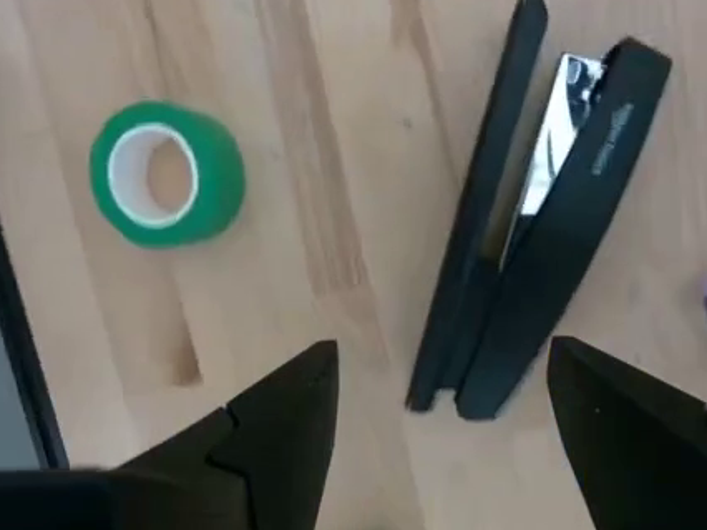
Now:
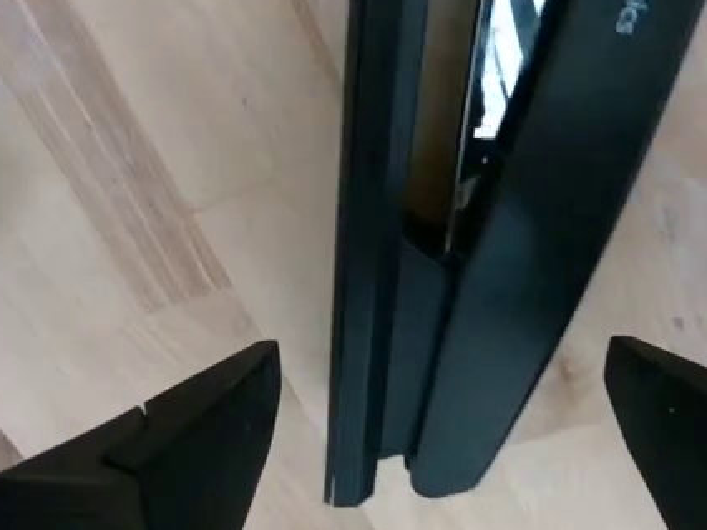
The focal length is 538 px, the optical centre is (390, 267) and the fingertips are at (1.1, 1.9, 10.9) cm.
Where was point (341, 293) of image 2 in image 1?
[437, 298]
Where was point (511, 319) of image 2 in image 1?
[521, 324]
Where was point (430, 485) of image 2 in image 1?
[467, 411]
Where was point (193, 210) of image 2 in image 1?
[360, 236]
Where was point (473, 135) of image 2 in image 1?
[521, 215]
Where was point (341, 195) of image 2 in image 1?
[447, 247]
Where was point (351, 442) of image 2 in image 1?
[426, 379]
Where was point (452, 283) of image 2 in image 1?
[493, 301]
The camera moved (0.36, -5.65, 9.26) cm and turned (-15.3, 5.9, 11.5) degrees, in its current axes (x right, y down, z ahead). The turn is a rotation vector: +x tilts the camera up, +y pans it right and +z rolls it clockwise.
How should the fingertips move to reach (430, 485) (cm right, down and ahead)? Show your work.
Same point in image 1: (467, 411)
Lens distortion: small
With the camera's turn undone = (467, 411) rotated by (15.3, -5.9, -11.5) degrees = (422, 252)
Parallax in y = 252 - 485 = -233 px
Pixels from centre = 252 - 267 = -15 px
Depth = (focal length * move down - pixels from centre * move ahead) / parallax = (538 * (-5.65) - (-15) * 9.26) / (-233) = (-3039.7 - (-138.9)) / (-233) = -2900.8 / (-233) = 12.4 cm
Right of the camera = (x - centre x) * depth / focal length = (430 - 390) * 12.4 / 538 = 0.9 cm
Down from the camera = (y - centre y) * depth / focal length = (485 - 267) * 12.4 / 538 = 5.0 cm
Offset = (right, down, depth) - fingertips = (0.9, 5.0, 12.4) - (1.1, 1.9, 10.9) = (-0.2, 3.1, 1.5) cm
Would the fingertips close on that exact spot? no
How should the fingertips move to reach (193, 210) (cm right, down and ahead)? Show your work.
Same point in image 1: (360, 236)
Lens distortion: small
With the camera's turn undone = (360, 236) rotated by (15.3, -5.9, -11.5) degrees = (280, 99)
Parallax in y = 99 - 210 = -111 px
Pixels from centre = 99 - 267 = -168 px
Depth = (focal length * move down - pixels from centre * move ahead) / parallax = (538 * (-5.65) - (-168) * 9.26) / (-111) = (-3039.7 - (-1555.68)) / (-111) = -1484.02 / (-111) = 13.4 cm
Right of the camera = (x - centre x) * depth / focal length = (193 - 390) * 13.4 / 538 = -4.9 cm
Down from the camera = (y - centre y) * depth / focal length = (210 - 267) * 13.4 / 538 = -1.4 cm
Offset = (right, down, depth) - fingertips = (-4.9, -1.4, 13.4) - (1.1, 1.9, 10.9) = (-6.0, -3.3, 2.5) cm
Would the fingertips close on that exact spot? no
